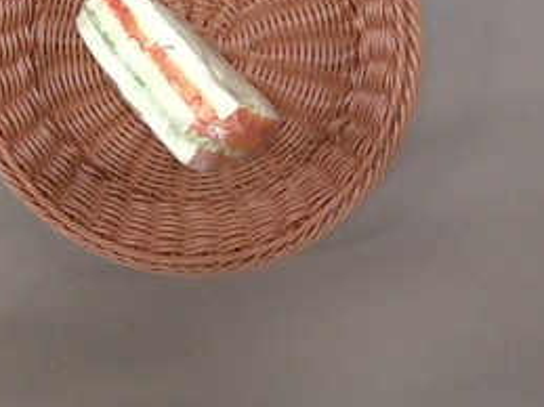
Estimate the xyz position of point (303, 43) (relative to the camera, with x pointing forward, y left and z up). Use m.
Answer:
(0.550, -0.021, 0.108)

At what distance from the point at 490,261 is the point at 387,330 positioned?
9.4 centimetres

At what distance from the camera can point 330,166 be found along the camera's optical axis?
55.7cm

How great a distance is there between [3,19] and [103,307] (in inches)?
8.84

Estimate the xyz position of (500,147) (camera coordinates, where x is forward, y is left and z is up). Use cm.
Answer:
(58.7, -16.4, 4.0)

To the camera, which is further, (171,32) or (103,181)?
(103,181)

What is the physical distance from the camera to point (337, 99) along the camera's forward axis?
56.2 cm

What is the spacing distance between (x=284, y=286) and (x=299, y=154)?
107mm

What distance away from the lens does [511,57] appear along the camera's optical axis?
0.568 meters

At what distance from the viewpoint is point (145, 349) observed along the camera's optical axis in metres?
0.629

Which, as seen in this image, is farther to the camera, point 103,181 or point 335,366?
point 335,366

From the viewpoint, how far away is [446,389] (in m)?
0.642

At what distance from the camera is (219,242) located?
1.838ft

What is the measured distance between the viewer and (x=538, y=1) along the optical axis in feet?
1.829

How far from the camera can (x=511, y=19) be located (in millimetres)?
561

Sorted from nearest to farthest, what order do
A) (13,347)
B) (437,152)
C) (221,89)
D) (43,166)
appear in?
(221,89) → (43,166) → (437,152) → (13,347)

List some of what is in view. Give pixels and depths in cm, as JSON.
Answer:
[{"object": "round reddish-brown wicker basket", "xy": [32, 122], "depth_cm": 55.3}, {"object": "sandwich", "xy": [173, 70], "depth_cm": 46.9}]

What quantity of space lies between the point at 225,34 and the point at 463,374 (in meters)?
0.320
